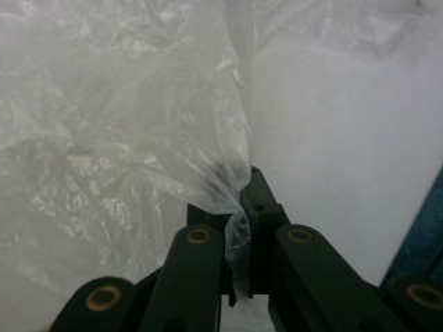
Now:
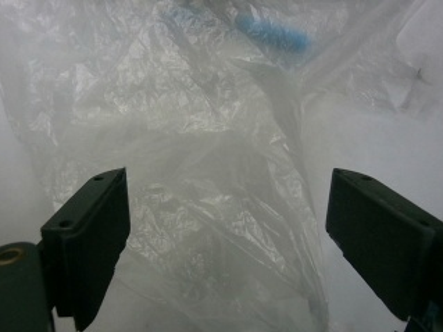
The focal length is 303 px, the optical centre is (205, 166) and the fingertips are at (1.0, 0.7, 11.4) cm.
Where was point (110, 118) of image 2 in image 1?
[7, 19]
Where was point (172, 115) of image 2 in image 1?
[97, 21]
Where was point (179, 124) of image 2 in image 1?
[106, 34]
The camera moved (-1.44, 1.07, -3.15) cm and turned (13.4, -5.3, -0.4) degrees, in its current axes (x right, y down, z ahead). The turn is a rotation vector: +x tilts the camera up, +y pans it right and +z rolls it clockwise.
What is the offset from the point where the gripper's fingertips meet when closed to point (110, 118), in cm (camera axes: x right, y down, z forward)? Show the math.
Match in image 1: (7, 19)
Lens distortion: small
Without the rotation = (7, 19) rotated by (-13.4, 5.3, 0.4) degrees = (59, 103)
Shift in x = 59 − 110 = -51 px
Pixels from centre = 59 − 205 = -146 px
Depth = (focal length × move right − pixels from centre × move ahead) / shift = (303 × (-1.44) − (-146) × (-3.15)) / (-51) = (-436.32 − 459.9) / (-51) = -896.22 / (-51) = 17.6 cm
Right of the camera = (x − centre x) × depth / focal length = (110 − 205) × 17.6 / 303 = -5.5 cm
Down from the camera = (y − centre y) × depth / focal length = (118 − 166) × 17.6 / 303 = -2.8 cm
From the fingertips = (right, down, depth) − fingertips = (-5.5, -2.8, 17.6) − (1.0, 0.7, 11.4) = (-6.5, -3.5, 6.2) cm
Would closing now pinch that exact spot? no
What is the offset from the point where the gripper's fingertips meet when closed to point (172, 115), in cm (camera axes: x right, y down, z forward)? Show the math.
Match in image 1: (97, 21)
Lens distortion: small
Without the rotation = (97, 21) rotated by (-13.4, 5.3, 0.4) degrees = (135, 103)
Shift in x = 135 − 172 = -37 px
Pixels from centre = 135 − 205 = -70 px
Depth = (focal length × move right − pixels from centre × move ahead) / shift = (303 × (-1.44) − (-70) × (-3.15)) / (-37) = (-436.32 − 220.5) / (-37) = -656.82 / (-37) = 17.8 cm
Right of the camera = (x − centre x) × depth / focal length = (172 − 205) × 17.8 / 303 = -1.9 cm
Down from the camera = (y − centre y) × depth / focal length = (115 − 166) × 17.8 / 303 = -3.0 cm
From the fingertips = (right, down, depth) − fingertips = (-1.9, -3.0, 17.8) − (1.0, 0.7, 11.4) = (-2.9, -3.7, 6.4) cm
Would closing now pinch that exact spot? no
